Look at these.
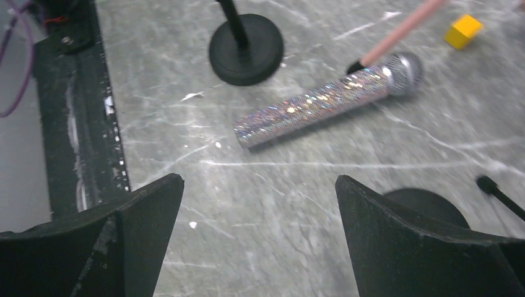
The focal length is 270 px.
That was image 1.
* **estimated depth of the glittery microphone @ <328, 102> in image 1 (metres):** 0.31
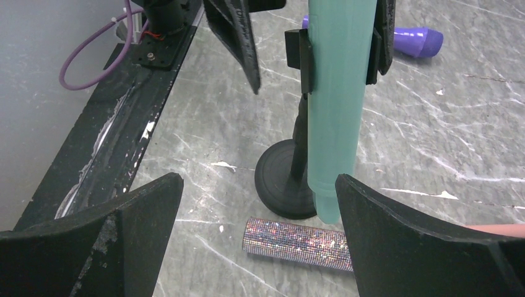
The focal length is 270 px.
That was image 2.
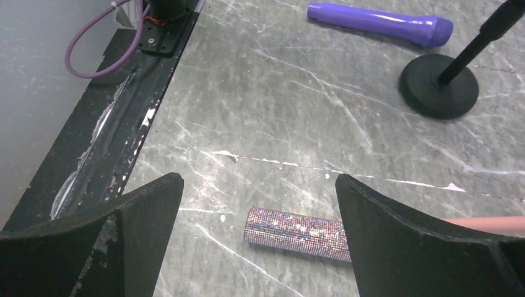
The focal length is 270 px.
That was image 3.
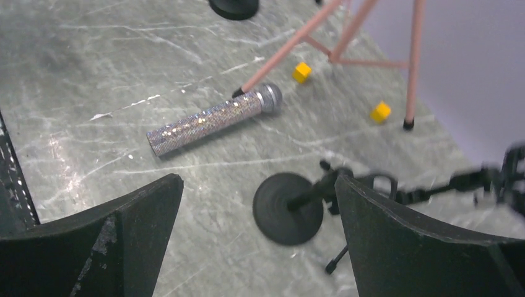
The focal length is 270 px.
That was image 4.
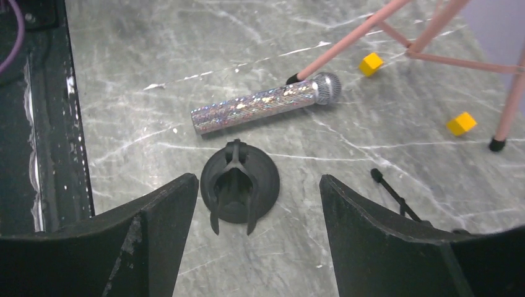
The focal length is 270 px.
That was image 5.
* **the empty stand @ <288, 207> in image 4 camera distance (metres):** 0.41
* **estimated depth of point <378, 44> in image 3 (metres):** 0.46
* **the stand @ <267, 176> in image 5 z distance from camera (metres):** 0.39
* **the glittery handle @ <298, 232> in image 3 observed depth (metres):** 0.28
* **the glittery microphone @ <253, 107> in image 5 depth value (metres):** 0.40
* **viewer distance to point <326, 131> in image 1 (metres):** 0.34
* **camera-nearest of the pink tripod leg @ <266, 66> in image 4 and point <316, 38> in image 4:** pink tripod leg @ <266, 66> in image 4
